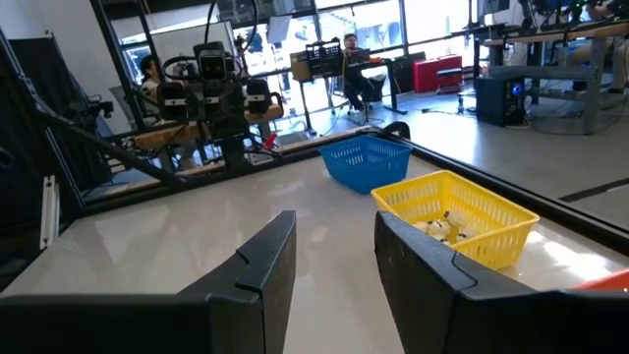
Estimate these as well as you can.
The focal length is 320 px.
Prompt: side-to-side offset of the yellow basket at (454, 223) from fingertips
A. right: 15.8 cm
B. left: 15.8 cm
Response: A.

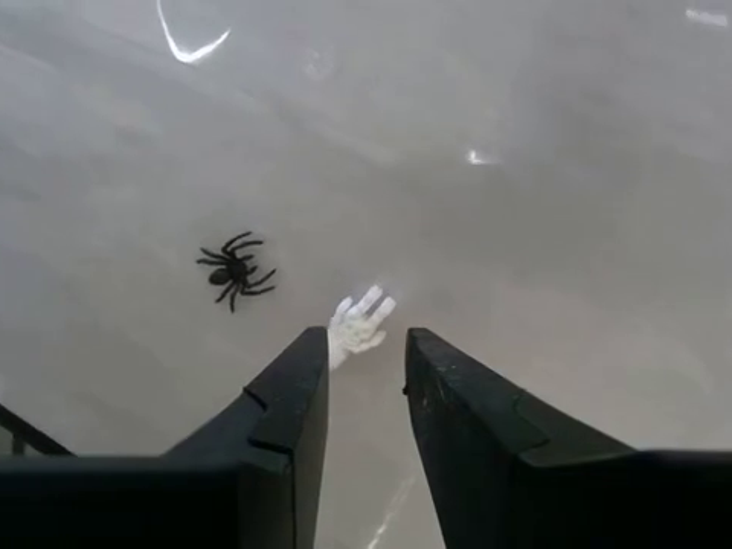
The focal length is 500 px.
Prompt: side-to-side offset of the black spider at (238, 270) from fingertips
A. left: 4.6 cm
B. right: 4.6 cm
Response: A.

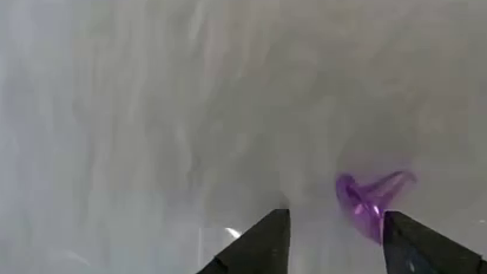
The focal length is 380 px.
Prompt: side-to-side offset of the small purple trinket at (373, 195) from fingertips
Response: Right: 1.1 cm

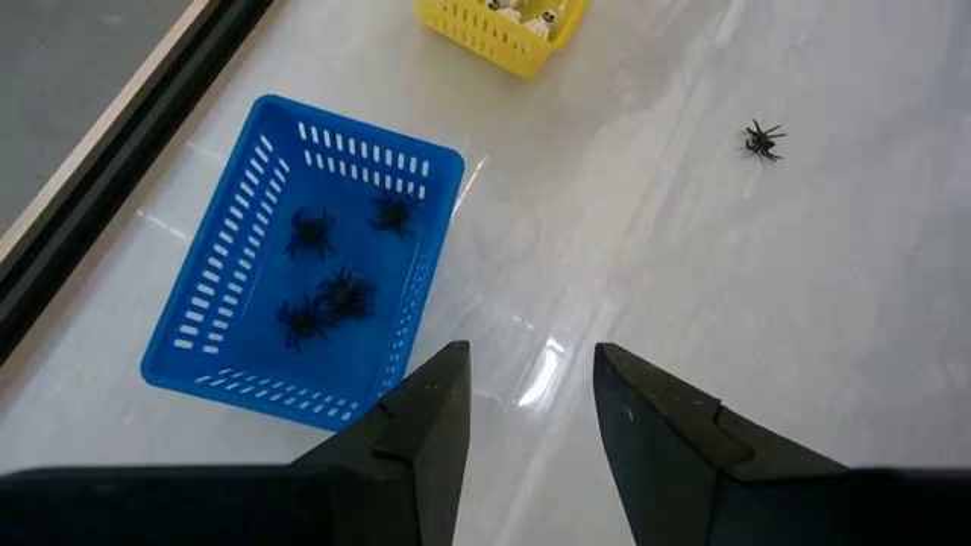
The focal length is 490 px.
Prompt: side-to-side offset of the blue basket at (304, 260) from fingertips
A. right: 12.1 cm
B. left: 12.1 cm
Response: B.

